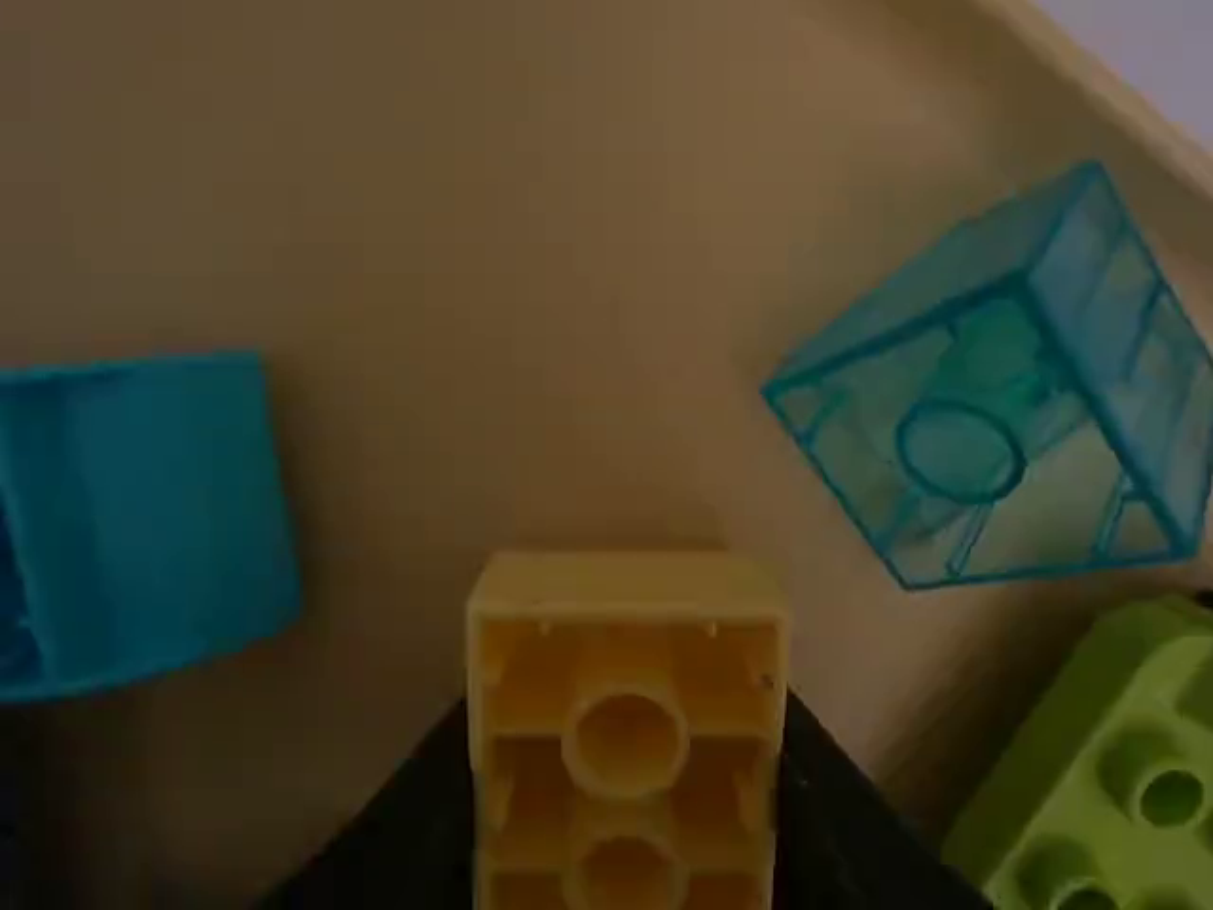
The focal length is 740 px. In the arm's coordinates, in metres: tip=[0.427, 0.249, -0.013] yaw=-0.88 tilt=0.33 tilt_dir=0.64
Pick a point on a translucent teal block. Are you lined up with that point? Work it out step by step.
Translucent teal block: at (1005, 406)
Where the gripper would land: (626, 730)
Error right in the picture ≈ 0.039 m
Error up in the picture ≈ 0.041 m
Picture right, in the arm's axes = (cos(yaw), sin(yaw)) = (cos(-0.88), sin(-0.88)) = (0.637, -0.771)
Picture up, in the arm's axes = (-sin(yaw), cos(yaw)) = (0.771, 0.637)
Move = error right × picture right + error up × picture up = 0.039 × (0.637, -0.771) + 0.041 × (0.771, 0.637) = (0.056, -0.004) m
Target = tip + move = (0.427, 0.249) + (0.056, -0.004) = (0.483, 0.245) m
Length of the move = √(0.056² + (-0.004)²) = 0.056 m
Lined up (within 0.02 m)? 0.056 ≥ 0.02, so no
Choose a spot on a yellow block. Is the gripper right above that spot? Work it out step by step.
Yellow block: at (626, 728)
Where the gripper would land: (626, 730)
Error right in the picture ≈ -0.001 m
Error up in the picture ≈ 0.010 m
Picture right, in the arm's axes = (cos(yaw), sin(yaw)) = (cos(-0.88), sin(-0.88)) = (0.637, -0.771)
Picture up, in the arm's axes = (-sin(yaw), cos(yaw)) = (0.771, 0.637)
Move = error right × picture right + error up × picture up = -0.001 × (0.637, -0.771) + 0.010 × (0.771, 0.637) = (0.007, 0.007) m
Target = tip + move = (0.427, 0.249) + (0.007, 0.007) = (0.434, 0.256) m
Length of the move = √(0.007² + 0.007²) = 0.010 m
Lined up (within 0.02 m)? 0.010 < 0.02, so yes
